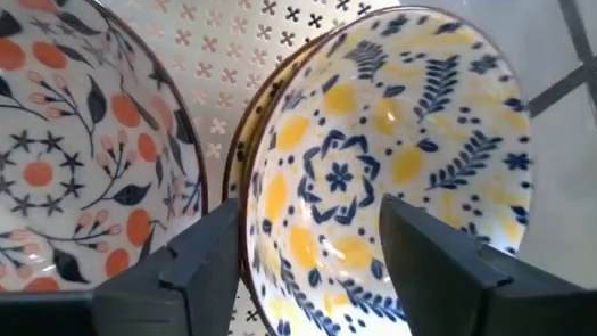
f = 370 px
Euclidean distance to the blue-and-yellow patterned bowl at column 399, row 120 from fingertips (inches) = 3.0
the red-flowered bowl at column 58, row 178 along-axis distance ahead of gripper (inches) = 1.6
the red-flowered bowl at column 58, row 178 left or right of hand = left
